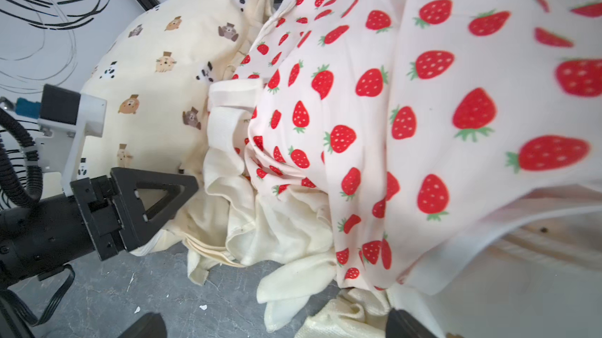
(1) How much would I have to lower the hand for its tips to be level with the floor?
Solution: I'd estimate 0.179m.
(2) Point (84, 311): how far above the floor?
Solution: It's 0.000m up.
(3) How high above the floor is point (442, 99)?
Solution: It's 0.165m up.
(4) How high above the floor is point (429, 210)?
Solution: Its height is 0.152m.
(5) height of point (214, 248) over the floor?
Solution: Its height is 0.037m.
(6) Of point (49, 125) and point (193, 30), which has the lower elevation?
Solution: Point (193, 30) is lower.
